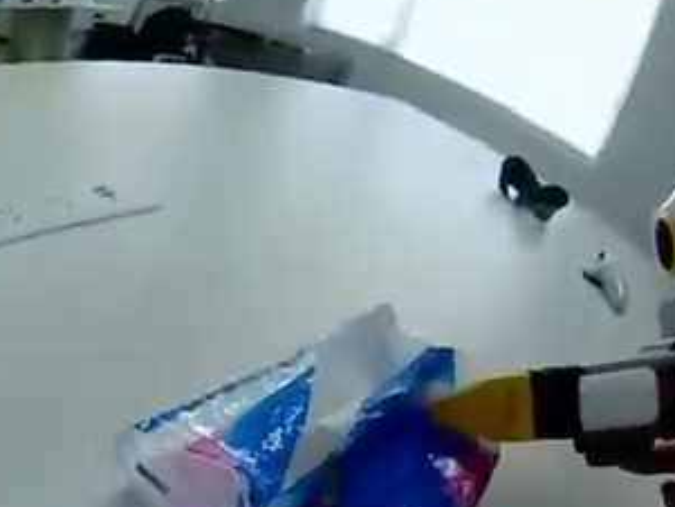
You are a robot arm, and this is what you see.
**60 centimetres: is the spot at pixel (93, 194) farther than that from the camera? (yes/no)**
No

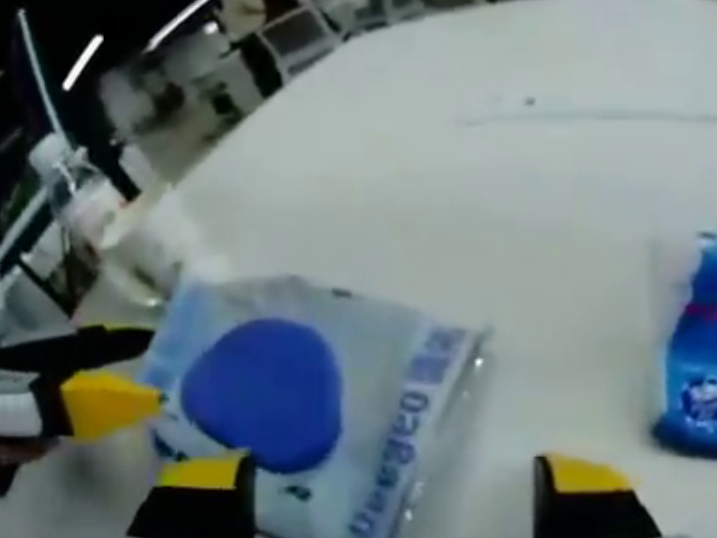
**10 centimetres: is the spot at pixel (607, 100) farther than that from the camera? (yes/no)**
Yes

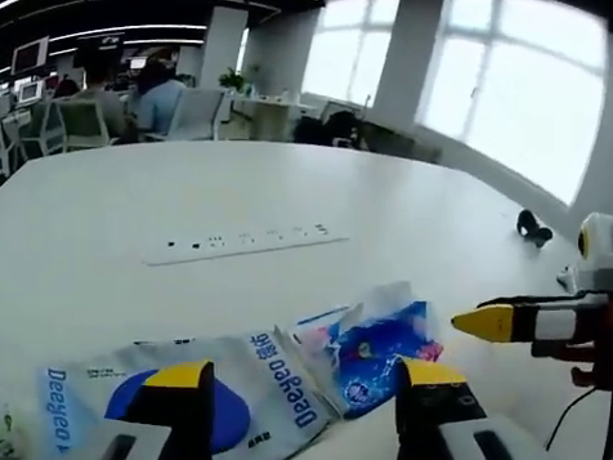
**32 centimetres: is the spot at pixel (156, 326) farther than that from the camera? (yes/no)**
No

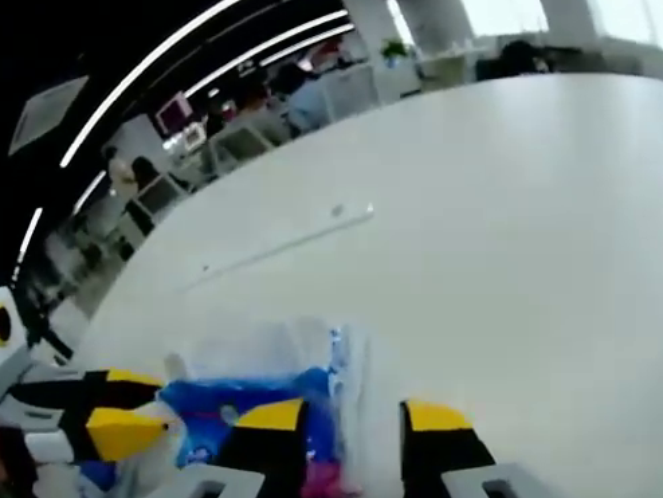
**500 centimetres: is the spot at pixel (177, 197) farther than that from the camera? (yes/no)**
No

